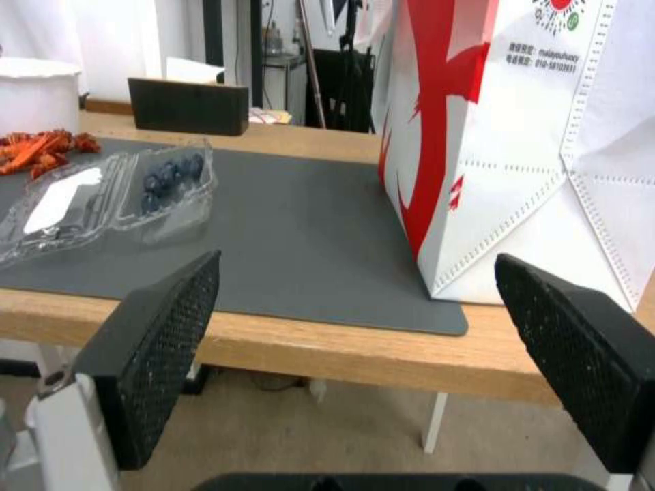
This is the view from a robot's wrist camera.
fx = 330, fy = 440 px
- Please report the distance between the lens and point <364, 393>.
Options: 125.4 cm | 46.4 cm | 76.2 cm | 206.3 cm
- 125.4 cm
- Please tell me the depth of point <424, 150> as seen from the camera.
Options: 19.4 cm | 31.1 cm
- 31.1 cm
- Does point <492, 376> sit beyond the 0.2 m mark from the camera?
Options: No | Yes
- Yes
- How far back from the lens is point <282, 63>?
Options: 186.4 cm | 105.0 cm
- 186.4 cm
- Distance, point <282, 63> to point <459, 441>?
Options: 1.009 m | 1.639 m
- 1.639 m
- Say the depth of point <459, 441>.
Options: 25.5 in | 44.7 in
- 44.7 in
